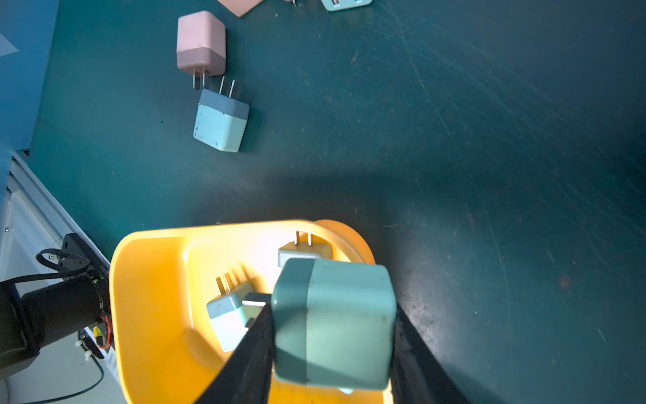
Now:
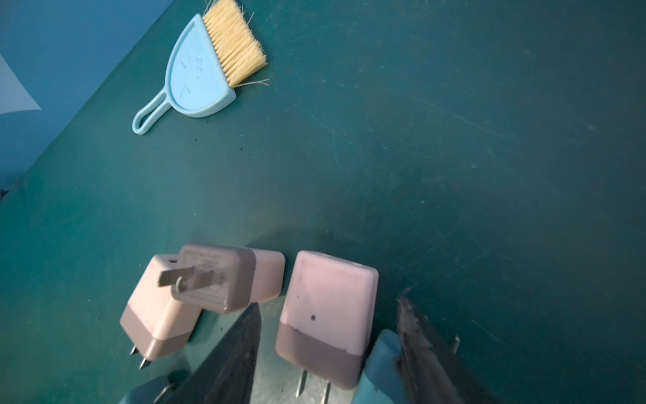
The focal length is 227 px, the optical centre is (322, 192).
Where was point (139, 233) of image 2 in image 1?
[154, 56]
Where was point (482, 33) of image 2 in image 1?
out of view
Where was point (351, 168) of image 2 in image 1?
out of view
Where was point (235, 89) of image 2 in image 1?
out of view
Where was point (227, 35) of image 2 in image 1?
out of view
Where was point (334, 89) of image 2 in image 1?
out of view
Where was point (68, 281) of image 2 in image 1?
[119, 130]
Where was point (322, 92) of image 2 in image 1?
out of view
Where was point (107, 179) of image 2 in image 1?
[107, 51]
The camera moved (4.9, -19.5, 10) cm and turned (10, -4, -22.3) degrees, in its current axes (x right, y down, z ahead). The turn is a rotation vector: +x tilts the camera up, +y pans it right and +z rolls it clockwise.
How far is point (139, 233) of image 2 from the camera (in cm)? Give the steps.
Match in image 1: (154, 56)
Lens distortion: small, but non-square pixels can throw off triangulation
Estimated depth ~ 20.4 cm
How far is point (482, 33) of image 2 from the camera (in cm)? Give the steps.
Match in image 1: out of view, so can't triangulate
Estimated depth ~ 13.3 cm
